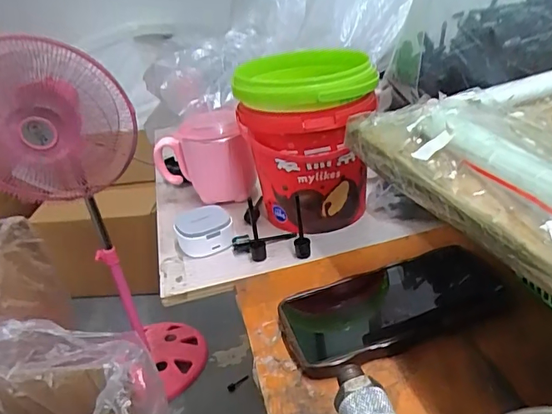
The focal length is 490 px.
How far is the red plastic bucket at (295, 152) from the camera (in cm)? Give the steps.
Endpoints: (304, 50), (304, 233)
Physical size ≈ 18.5 cm
Size in pixels = 233 − 50 = 183 px
Depth = focal length × physical size / size in pixels = 490 × 18.5 / 183 = 49.5 cm
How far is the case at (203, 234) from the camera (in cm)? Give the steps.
Endpoints: (174, 231), (234, 231)
Physical size ≈ 6.0 cm
Size in pixels = 234 − 174 = 60 px
Depth = focal length × physical size / size in pixels = 490 × 6.0 / 60 = 49.0 cm
